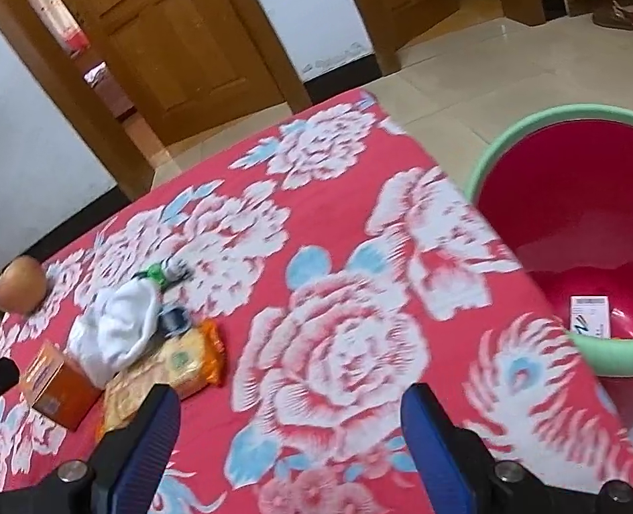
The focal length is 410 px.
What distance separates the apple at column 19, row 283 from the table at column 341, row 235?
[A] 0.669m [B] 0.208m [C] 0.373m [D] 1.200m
[C]
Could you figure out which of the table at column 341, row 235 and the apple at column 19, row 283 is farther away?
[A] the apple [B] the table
[A]
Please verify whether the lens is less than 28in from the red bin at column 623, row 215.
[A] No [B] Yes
[B]
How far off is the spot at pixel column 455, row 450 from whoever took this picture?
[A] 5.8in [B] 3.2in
[B]
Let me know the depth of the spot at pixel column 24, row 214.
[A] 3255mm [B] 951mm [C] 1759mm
[C]
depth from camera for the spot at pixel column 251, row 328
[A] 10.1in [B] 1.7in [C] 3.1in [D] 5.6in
[A]
